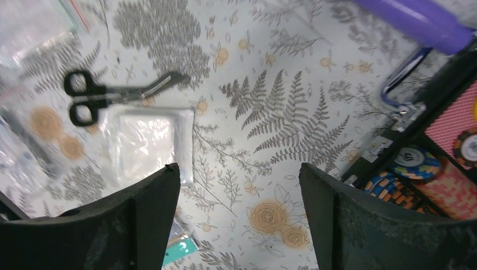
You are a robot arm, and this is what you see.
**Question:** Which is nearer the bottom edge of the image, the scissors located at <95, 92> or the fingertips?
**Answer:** The fingertips are closer to the bottom edge than the scissors located at <95, 92>.

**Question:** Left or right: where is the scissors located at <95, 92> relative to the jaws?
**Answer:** Left, no doubt.

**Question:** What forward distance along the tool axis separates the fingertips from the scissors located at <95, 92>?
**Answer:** Roughly 0.134 meters.

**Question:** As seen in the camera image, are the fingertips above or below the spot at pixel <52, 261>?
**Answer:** The fingertips appear above the spot at pixel <52, 261> in the camera image.

